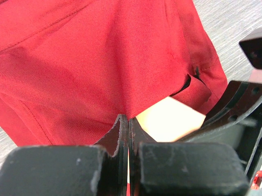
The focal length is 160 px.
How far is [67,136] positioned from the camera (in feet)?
0.56

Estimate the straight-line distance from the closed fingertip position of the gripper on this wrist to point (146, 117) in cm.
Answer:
2.4

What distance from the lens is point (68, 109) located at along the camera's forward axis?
0.533 feet

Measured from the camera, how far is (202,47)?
24.7 centimetres

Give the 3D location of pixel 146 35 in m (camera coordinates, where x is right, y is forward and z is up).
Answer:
(0.016, 0.162, 0.064)

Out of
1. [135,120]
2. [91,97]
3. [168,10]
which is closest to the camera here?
[135,120]

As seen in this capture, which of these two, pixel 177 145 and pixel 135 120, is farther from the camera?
pixel 135 120

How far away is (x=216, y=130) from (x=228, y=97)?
45mm

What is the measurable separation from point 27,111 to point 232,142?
21.8 cm

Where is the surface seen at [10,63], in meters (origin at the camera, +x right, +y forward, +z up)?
(-0.125, 0.164, 0.037)

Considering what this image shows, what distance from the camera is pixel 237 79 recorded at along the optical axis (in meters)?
0.33

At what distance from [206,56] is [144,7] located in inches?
5.38

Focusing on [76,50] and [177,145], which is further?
[76,50]

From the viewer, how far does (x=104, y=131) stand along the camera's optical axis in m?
0.17

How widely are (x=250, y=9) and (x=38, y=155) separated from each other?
42.0 cm

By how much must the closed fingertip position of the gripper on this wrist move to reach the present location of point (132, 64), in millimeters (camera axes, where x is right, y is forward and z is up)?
(4, 2, 51)

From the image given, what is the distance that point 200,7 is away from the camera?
29.8 centimetres

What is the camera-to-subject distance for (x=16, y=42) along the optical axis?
176mm

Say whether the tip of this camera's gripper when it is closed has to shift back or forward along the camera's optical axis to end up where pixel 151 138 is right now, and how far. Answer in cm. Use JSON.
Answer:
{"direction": "back", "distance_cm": 6.0}

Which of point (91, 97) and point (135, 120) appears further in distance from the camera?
point (91, 97)

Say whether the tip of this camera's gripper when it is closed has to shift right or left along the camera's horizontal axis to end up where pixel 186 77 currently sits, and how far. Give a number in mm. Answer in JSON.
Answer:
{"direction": "right", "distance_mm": 72}

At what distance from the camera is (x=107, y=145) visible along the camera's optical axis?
0.254 ft

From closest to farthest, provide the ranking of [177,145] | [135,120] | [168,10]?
1. [177,145]
2. [135,120]
3. [168,10]

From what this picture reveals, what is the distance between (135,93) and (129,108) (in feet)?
0.05

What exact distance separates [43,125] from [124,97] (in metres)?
0.10

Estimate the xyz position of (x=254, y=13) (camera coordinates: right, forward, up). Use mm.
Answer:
(241, 313, 169)

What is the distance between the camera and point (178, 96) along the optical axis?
0.646ft
